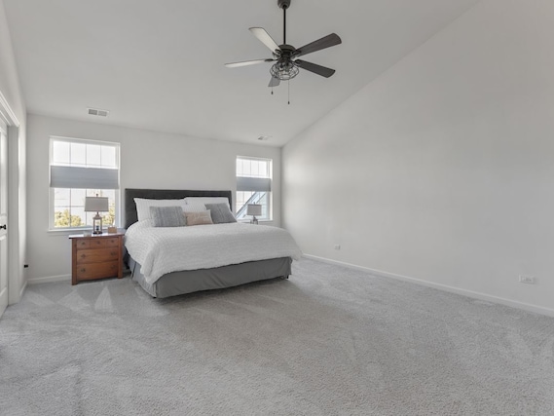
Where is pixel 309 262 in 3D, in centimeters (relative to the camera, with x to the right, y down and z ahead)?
(61, 104, 577)

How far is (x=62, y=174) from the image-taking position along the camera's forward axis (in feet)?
14.3

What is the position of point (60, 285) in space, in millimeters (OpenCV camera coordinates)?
(-2972, 1069, 4000)

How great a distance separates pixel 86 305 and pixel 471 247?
4683mm

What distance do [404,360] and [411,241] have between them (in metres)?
2.51

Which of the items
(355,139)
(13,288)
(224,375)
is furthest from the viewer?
(355,139)

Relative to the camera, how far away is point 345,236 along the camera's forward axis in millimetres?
5411

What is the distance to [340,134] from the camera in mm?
5466

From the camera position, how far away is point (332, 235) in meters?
5.64

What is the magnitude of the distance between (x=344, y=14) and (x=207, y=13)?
1.53 metres

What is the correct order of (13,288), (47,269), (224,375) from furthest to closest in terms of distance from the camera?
1. (47,269)
2. (13,288)
3. (224,375)

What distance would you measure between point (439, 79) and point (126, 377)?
4796mm

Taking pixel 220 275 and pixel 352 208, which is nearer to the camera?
pixel 220 275

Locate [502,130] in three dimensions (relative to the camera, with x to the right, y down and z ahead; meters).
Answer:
(2.63, -0.91, 3.61)

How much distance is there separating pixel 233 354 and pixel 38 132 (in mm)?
4227

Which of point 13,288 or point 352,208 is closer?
point 13,288

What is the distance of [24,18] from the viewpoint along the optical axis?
2759mm

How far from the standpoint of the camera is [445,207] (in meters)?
4.13

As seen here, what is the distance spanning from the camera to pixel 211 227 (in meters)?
4.39

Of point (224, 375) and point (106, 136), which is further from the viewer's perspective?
point (106, 136)

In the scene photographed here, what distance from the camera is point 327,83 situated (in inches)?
184

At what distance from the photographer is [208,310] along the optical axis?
3237 millimetres

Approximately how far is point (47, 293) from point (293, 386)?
347 centimetres
